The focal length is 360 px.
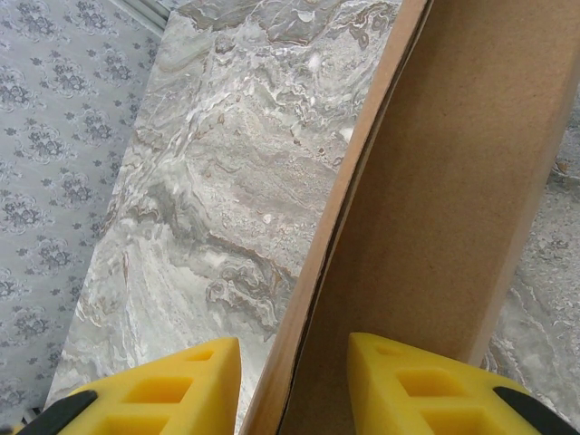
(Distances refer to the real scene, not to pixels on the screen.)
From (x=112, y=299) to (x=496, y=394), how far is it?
532 millimetres

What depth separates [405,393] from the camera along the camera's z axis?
63 millimetres

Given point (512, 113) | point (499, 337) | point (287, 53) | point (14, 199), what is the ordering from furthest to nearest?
point (14, 199) → point (287, 53) → point (499, 337) → point (512, 113)

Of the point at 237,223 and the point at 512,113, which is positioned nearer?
the point at 512,113

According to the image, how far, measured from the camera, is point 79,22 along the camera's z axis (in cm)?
58.0

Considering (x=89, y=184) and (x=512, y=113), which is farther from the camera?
(x=89, y=184)

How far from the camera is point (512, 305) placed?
0.214 metres

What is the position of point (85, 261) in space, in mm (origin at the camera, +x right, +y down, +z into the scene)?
(-366, 77, 625)

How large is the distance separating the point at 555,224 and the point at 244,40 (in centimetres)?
41.0

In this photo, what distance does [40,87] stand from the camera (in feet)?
1.801

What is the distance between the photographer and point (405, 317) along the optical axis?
0.323 ft

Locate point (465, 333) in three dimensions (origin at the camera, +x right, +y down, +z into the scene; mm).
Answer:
(46, 30, 92)

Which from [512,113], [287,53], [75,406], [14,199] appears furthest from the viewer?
[14,199]

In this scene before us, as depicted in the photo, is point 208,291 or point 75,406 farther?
point 208,291

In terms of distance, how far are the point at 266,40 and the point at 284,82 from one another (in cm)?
8.1

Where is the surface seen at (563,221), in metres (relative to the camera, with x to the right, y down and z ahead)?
(0.163, 0.002, 0.209)

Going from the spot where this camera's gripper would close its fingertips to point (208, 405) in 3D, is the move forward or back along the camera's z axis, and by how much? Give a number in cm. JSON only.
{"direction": "back", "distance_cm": 3.0}

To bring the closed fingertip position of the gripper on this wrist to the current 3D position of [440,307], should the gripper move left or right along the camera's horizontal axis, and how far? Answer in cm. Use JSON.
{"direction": "right", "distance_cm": 4.0}

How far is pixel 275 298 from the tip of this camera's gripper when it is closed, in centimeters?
23.5

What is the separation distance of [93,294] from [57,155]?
0.237 m

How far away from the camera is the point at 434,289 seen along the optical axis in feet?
0.318

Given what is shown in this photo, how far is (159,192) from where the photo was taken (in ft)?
1.625

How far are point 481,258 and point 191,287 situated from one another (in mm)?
354

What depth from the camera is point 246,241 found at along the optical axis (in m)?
0.366

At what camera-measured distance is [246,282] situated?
352mm

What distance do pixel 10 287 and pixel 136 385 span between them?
0.632 metres

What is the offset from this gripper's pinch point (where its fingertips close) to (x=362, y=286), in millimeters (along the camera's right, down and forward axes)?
(20, -15, 10)
